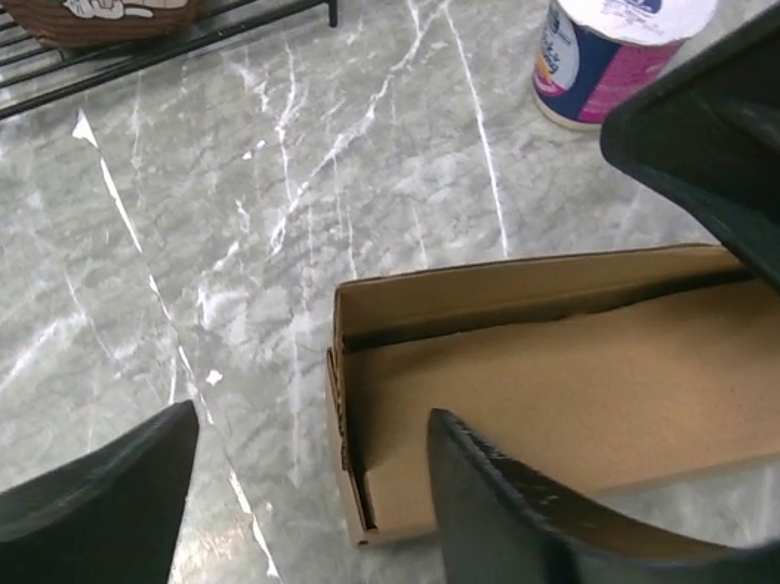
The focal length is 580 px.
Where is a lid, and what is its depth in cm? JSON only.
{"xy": [637, 18], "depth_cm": 25.0}
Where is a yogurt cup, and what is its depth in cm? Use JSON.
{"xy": [607, 43], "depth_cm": 24.8}
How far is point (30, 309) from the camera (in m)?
0.267
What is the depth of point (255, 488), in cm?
23.7
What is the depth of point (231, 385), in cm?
25.4
